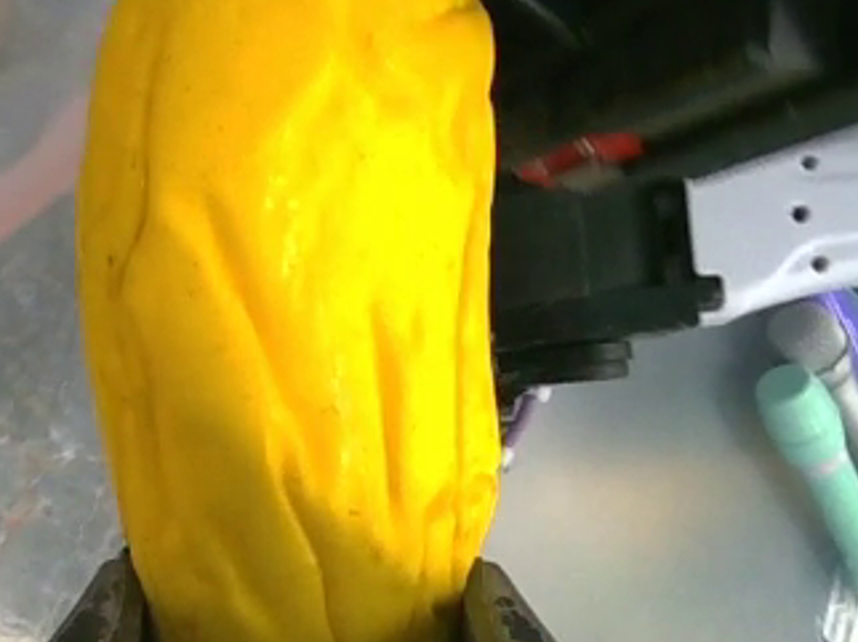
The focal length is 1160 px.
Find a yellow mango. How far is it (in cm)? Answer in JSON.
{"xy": [289, 166], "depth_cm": 10.7}
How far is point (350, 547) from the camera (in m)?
0.116
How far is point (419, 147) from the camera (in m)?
0.112
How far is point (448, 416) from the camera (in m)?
0.118
